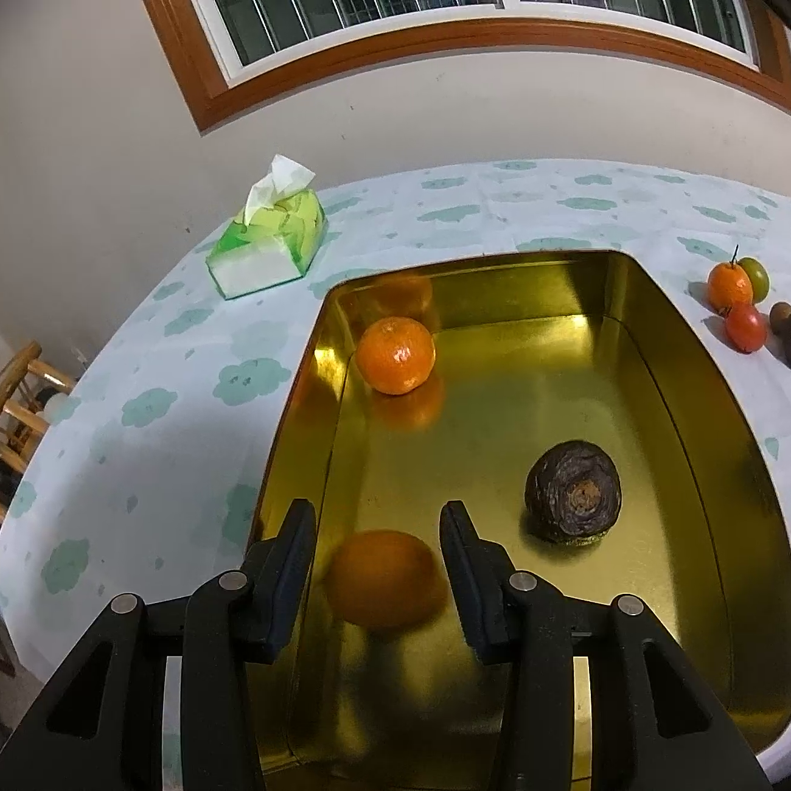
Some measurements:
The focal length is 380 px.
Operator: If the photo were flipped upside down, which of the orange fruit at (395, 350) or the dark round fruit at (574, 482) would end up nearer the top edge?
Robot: the dark round fruit
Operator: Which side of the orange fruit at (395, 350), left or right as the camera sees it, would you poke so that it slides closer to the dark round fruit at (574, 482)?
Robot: left
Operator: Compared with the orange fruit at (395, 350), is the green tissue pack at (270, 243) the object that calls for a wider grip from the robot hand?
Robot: yes
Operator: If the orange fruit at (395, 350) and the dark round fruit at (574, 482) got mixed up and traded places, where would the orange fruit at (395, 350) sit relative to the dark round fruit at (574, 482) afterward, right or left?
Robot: right
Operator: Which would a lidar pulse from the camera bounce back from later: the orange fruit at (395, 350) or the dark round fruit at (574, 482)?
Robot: the orange fruit
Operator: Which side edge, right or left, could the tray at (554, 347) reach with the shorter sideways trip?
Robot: right
